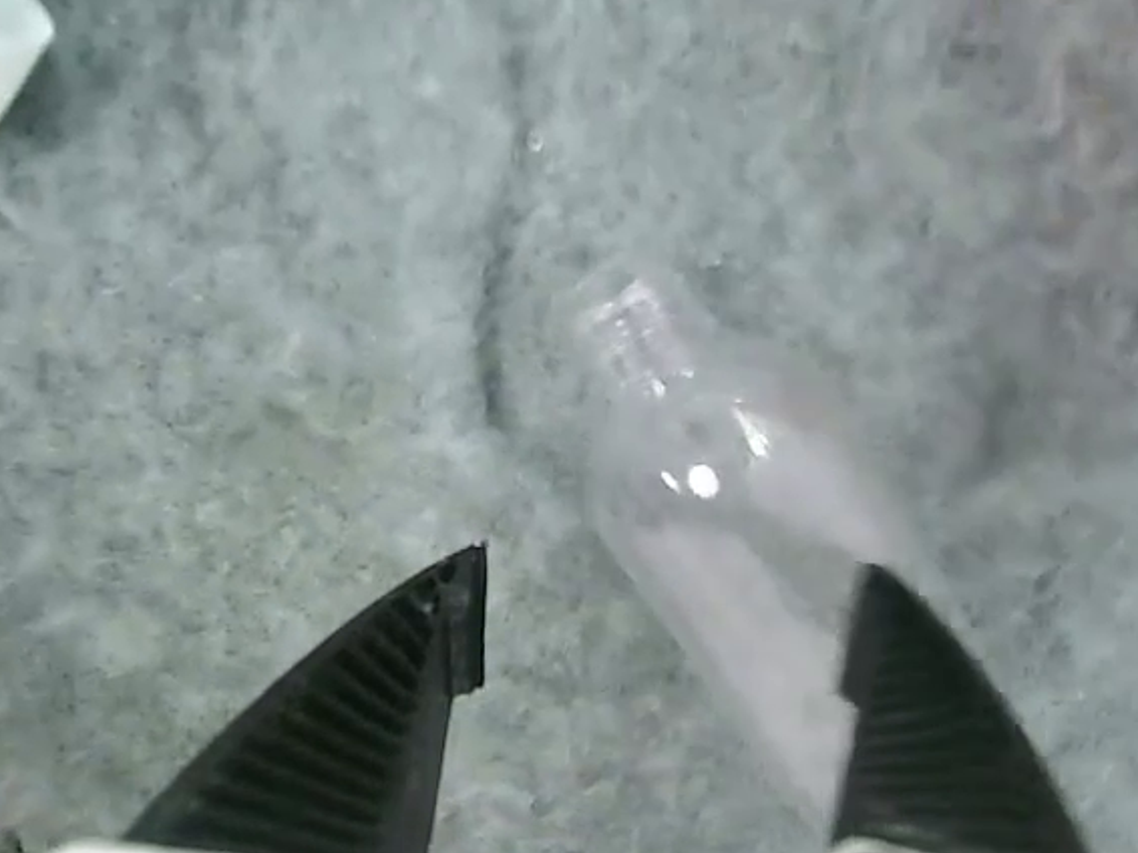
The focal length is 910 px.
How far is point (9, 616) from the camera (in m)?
0.17
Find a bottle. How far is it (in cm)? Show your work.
Location: (740, 514)
Edges: (643, 595), (850, 444)
Size in the image = sqrt((850 - 643)**2 + (595 - 444)**2) = 256 px
Actual size ~ 4.6 cm
Depth = focal length * actual size / size in the image = 910 * 4.6 / 256 = 16.4 cm
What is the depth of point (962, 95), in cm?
13.6
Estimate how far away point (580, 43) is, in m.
0.13
